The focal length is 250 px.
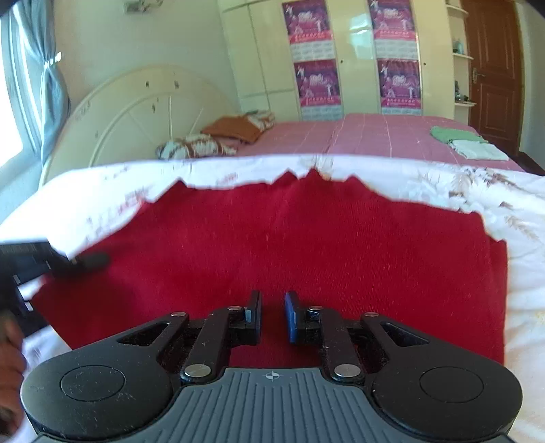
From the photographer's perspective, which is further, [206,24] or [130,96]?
[206,24]

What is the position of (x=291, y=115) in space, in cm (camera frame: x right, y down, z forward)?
(18.0, -98.9, 222.6)

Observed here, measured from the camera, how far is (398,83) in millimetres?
1752

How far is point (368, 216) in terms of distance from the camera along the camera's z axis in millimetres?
220

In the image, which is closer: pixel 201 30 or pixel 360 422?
pixel 360 422

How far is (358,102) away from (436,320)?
225.3cm

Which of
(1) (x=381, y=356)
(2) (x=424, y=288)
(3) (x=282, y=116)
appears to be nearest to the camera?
(1) (x=381, y=356)

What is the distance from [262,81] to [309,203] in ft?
7.424

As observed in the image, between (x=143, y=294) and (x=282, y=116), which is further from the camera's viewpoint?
(x=282, y=116)

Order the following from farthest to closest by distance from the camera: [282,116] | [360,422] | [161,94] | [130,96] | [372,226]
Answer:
[282,116], [161,94], [130,96], [372,226], [360,422]

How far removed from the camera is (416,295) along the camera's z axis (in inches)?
5.68

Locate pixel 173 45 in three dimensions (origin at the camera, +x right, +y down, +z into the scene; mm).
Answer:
(-688, -1244, 1369)

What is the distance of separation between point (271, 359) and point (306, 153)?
1.198 m

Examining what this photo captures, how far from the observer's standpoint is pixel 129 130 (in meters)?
1.130

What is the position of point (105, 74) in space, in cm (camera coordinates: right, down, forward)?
(-87.5, -79.7, 96.4)

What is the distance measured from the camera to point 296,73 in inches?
78.27

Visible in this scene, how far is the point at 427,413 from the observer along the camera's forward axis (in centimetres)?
3.5

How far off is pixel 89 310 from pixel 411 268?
10.10 inches

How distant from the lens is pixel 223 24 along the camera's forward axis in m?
1.821

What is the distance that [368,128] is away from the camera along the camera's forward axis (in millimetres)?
1296

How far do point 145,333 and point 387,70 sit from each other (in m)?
2.355

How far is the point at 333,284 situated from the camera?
0.154 metres

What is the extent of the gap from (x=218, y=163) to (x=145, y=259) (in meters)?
0.256
